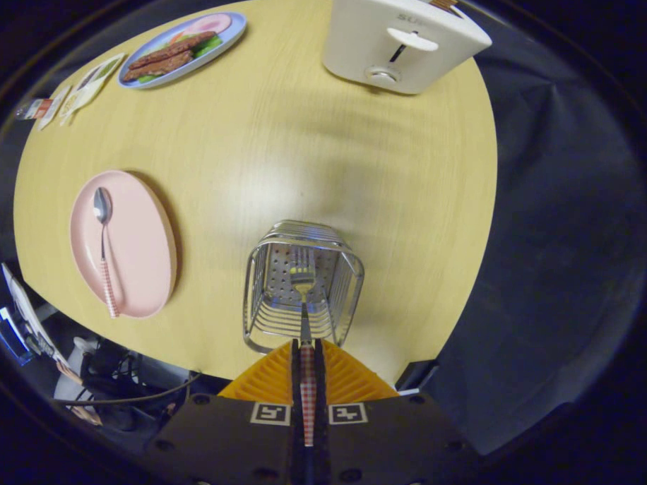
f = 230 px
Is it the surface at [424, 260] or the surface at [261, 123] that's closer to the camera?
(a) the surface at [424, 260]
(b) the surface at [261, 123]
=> b
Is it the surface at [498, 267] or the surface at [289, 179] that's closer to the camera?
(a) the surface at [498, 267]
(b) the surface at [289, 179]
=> b
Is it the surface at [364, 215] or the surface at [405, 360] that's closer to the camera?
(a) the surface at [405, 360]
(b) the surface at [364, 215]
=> b
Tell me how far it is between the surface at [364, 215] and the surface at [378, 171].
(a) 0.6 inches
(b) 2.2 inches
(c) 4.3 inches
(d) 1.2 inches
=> b
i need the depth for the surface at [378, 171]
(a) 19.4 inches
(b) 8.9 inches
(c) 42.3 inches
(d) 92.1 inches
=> b
